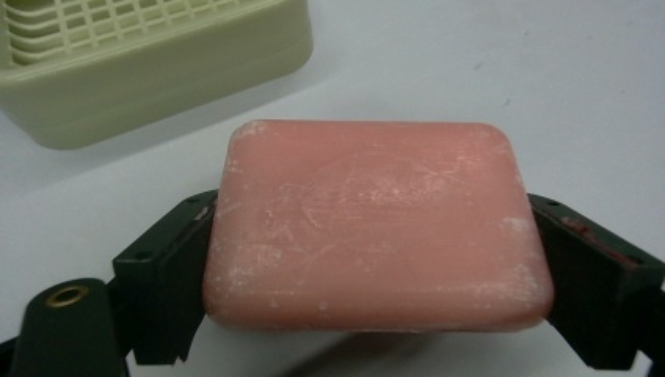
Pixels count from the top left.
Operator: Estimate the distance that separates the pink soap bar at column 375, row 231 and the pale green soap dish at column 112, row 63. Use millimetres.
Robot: 105
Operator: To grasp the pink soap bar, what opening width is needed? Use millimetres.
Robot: 49
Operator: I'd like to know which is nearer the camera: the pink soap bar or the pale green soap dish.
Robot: pink soap bar
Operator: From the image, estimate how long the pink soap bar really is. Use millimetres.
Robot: 70
